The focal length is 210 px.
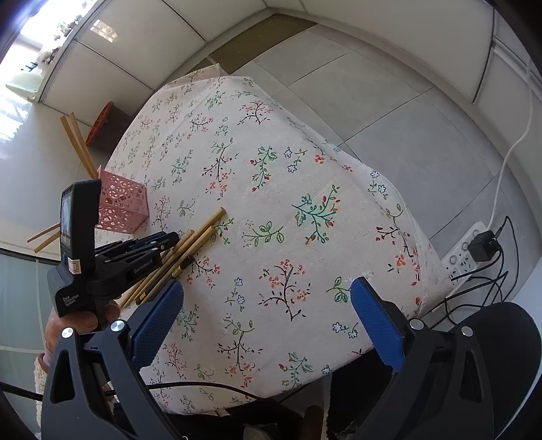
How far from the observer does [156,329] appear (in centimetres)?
7.6

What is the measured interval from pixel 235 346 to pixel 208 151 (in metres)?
0.249

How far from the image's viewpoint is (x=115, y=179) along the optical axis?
273mm

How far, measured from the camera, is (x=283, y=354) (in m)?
0.173

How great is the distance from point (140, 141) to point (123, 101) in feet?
2.824

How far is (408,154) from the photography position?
0.385 m

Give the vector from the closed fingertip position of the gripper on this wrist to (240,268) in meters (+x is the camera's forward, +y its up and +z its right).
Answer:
(0.083, -0.010, -0.029)

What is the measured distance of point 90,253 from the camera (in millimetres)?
131

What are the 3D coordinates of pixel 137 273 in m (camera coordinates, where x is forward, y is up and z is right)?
(0.158, -0.045, -0.117)

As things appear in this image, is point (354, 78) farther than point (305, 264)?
Yes

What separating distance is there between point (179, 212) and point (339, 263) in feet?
0.714

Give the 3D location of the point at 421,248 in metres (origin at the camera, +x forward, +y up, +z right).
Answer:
(0.142, -0.021, 0.132)

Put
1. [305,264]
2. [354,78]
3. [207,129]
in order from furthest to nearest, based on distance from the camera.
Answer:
1. [354,78]
2. [207,129]
3. [305,264]

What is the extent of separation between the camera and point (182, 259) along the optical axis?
24.3cm

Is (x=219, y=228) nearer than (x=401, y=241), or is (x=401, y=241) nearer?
(x=401, y=241)

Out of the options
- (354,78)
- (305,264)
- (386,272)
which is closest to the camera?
(386,272)

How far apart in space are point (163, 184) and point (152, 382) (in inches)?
13.85

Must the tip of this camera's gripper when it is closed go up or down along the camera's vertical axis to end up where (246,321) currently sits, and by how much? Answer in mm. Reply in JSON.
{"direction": "down", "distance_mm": 64}

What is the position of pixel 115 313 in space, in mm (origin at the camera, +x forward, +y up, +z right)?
(161, -95, -160)

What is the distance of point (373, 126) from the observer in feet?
1.420

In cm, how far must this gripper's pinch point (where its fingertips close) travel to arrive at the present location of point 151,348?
8.2

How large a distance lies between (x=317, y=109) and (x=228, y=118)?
0.357m

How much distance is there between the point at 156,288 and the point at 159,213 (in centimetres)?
11.6

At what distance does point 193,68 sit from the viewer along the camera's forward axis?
0.904 meters

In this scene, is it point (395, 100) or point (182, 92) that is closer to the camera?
point (182, 92)

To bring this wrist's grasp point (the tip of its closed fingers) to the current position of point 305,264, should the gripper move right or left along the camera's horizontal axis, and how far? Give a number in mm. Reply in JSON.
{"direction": "right", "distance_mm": 33}

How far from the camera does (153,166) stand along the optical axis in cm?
33.6
